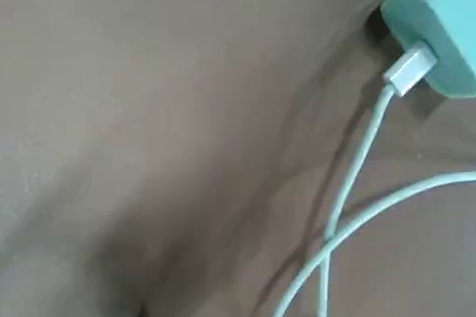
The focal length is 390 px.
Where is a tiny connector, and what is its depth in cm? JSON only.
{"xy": [408, 71], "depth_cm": 12.9}
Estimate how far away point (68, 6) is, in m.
0.118
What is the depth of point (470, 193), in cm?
16.4
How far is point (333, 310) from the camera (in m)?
0.169
